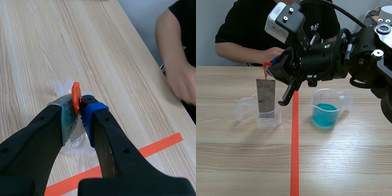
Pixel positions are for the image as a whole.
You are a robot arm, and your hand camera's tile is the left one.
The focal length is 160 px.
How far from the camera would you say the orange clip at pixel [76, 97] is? 0.119 m.
